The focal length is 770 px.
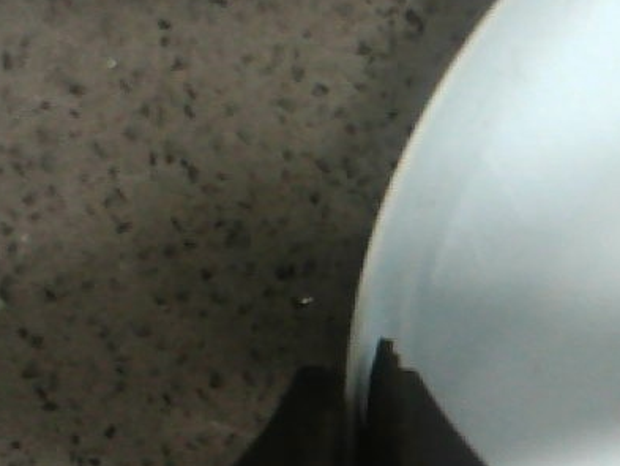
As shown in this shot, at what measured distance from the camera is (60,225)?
12.0 cm

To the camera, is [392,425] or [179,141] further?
[179,141]

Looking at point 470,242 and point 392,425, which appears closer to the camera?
point 392,425

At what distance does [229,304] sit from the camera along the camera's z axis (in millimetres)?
124

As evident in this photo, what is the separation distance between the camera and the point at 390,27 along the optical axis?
0.390 feet

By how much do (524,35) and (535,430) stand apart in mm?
67

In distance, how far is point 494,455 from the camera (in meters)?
0.134

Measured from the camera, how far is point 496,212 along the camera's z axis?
128mm

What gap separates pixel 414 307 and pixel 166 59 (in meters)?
0.056

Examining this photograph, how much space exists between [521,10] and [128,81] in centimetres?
6.2

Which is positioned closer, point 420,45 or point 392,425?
point 392,425

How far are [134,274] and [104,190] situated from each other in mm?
14

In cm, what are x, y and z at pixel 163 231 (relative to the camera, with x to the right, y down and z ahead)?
(-2.3, 0.0, 12.1)

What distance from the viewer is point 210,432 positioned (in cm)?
12.6

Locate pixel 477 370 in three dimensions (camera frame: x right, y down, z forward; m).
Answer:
(0.029, 0.024, 0.132)

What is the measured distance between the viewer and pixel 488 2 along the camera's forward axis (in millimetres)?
120

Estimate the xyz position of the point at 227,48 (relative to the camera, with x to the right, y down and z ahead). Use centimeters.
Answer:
(-1.2, -2.8, 11.8)

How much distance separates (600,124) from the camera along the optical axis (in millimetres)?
126

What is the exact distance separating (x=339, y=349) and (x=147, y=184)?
0.132 ft

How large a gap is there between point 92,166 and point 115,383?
0.034 m

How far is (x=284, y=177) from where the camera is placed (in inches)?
4.77
